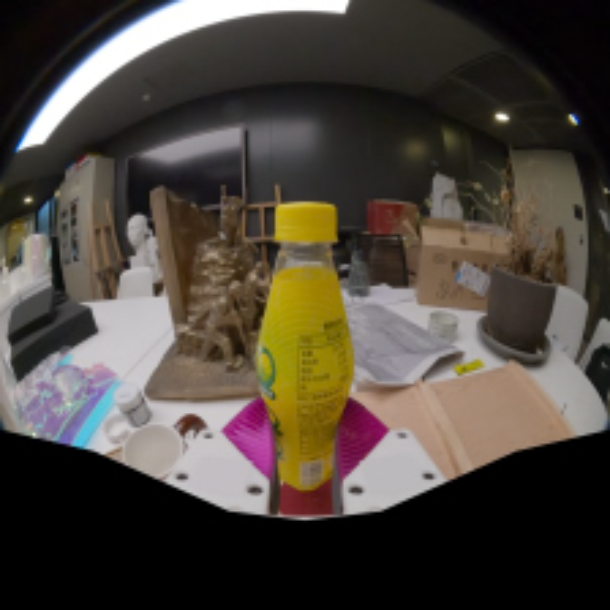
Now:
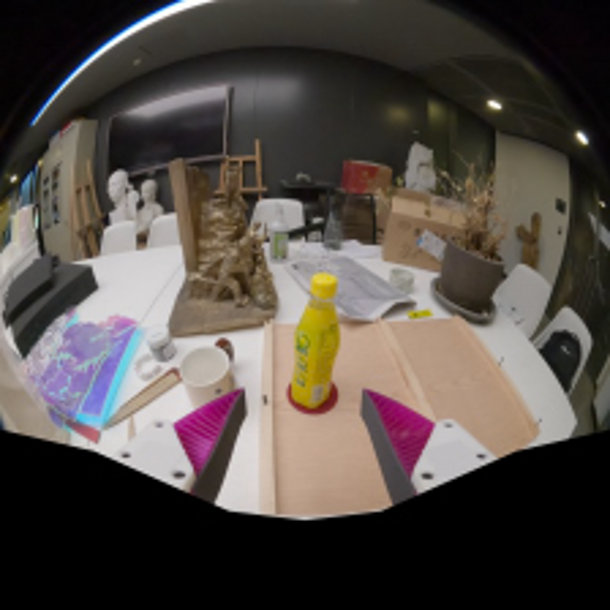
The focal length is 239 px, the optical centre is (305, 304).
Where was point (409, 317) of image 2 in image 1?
[457, 373]
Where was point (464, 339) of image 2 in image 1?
[522, 390]
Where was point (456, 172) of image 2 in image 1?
[479, 202]
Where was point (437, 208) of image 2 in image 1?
[472, 234]
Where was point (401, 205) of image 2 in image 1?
[433, 236]
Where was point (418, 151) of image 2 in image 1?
[440, 182]
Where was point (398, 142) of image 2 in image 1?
[419, 177]
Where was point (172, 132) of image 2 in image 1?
[190, 177]
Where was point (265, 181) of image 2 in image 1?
hidden
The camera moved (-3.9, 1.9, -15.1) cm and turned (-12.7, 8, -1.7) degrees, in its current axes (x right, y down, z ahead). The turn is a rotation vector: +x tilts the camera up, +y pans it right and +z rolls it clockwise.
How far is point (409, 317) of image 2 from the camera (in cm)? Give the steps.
In image 1: (457, 373)
Lens distortion: too large to triangulate
Estimated depth ≈ 61.8 cm
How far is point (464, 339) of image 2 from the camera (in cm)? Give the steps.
In image 1: (522, 390)
Lens distortion: too large to triangulate
Estimated depth ≈ 54.0 cm
